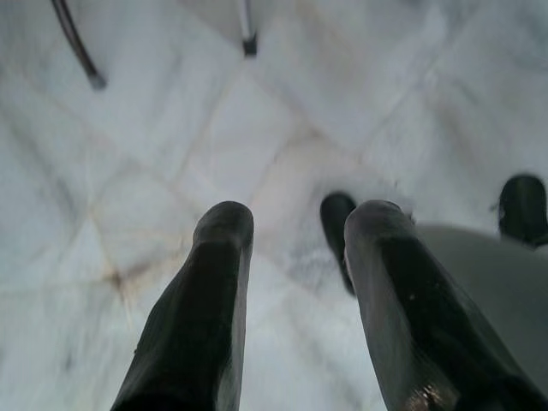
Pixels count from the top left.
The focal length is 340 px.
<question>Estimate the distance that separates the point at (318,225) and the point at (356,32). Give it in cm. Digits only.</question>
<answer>33.6</answer>
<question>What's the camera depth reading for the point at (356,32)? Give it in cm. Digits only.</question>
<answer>58.4</answer>
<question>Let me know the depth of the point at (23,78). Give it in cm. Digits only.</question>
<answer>65.3</answer>
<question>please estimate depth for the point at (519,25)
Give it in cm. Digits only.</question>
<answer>55.8</answer>
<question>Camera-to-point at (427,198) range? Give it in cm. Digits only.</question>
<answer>59.4</answer>
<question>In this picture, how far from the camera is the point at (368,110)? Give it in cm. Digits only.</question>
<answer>59.3</answer>
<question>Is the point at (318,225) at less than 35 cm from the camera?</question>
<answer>Nope</answer>
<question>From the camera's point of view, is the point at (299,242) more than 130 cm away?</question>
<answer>Nope</answer>
